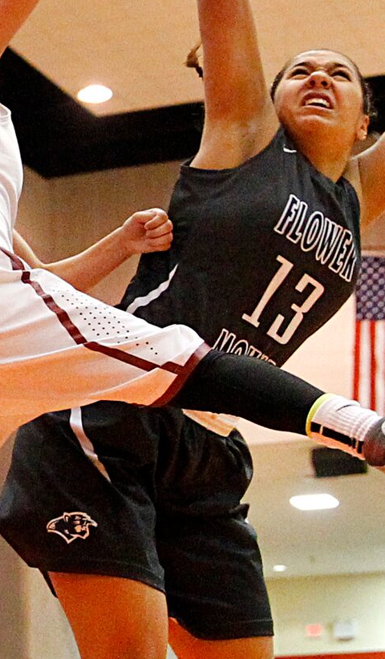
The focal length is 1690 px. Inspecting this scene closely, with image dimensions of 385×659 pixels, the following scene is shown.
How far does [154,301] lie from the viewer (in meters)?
3.57

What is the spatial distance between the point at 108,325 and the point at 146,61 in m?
13.1

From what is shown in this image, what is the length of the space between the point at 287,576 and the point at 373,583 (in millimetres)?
1290

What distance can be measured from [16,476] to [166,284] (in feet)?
1.71

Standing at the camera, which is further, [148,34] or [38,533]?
[148,34]

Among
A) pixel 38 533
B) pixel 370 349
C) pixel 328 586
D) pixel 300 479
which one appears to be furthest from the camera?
pixel 328 586

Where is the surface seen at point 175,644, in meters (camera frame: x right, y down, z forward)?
(-0.04, 0.68, 3.64)

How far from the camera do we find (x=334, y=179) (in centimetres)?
382

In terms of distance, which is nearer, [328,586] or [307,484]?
[307,484]

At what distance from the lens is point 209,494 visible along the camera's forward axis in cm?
365

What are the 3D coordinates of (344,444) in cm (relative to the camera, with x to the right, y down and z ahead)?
(25, 19, 282)

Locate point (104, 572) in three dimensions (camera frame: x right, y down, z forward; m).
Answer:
(-0.18, 0.49, 3.40)

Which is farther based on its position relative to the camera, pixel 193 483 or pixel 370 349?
pixel 370 349

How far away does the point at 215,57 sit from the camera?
3614mm

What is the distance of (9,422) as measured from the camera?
3166mm

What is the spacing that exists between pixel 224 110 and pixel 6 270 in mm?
829

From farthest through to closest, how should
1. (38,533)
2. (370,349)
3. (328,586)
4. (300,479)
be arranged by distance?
1. (328,586)
2. (300,479)
3. (370,349)
4. (38,533)

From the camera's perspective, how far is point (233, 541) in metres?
3.68

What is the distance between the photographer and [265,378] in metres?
2.93

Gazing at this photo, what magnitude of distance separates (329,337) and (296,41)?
8.95 feet

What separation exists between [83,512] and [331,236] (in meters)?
0.80

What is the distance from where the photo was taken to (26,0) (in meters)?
3.36

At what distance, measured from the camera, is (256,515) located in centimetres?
1993
